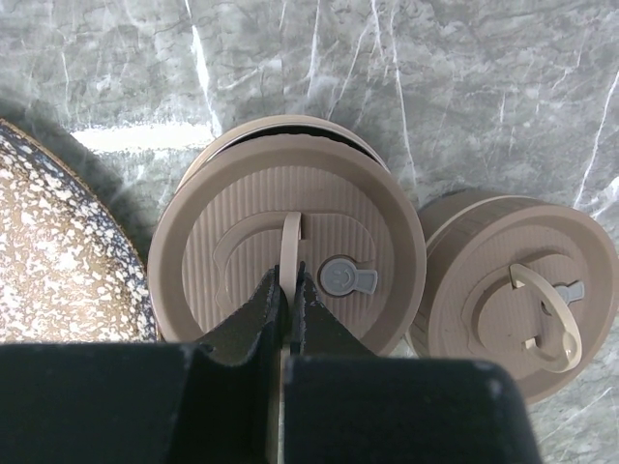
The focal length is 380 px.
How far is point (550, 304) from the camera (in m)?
0.169
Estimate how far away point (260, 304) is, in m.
0.105
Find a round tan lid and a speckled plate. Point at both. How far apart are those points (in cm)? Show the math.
Round tan lid: pixel (218, 234), depth ≈ 15.2 cm
Speckled plate: pixel (72, 271), depth ≈ 20.5 cm
Offset across the image ≈ 9.5 cm
Depth offset = 20.5 - 15.2 = 5.3 cm
Straight-line distance = √(offset across the image² + depth offset²) = √(9.5² + 5.3²) = 10.9 cm
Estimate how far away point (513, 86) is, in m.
0.231
